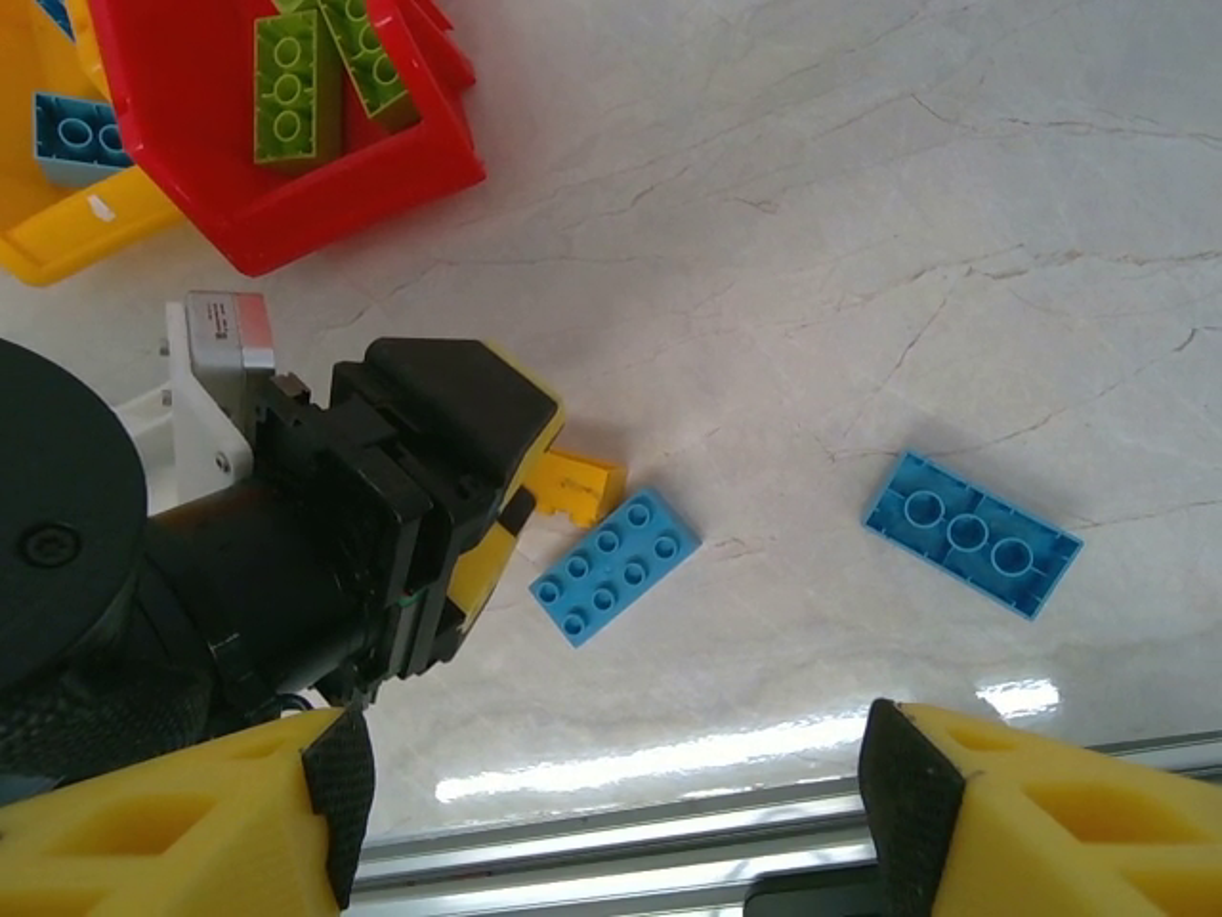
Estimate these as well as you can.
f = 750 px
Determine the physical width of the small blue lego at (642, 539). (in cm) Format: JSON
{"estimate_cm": 3}
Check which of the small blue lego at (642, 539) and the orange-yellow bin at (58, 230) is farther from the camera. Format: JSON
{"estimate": "orange-yellow bin"}
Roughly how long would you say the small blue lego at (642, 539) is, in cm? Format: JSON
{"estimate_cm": 7}
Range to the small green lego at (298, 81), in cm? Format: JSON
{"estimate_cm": 32}
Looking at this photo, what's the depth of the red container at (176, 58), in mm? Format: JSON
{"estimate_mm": 310}
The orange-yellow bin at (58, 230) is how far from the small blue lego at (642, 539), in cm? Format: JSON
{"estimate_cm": 30}
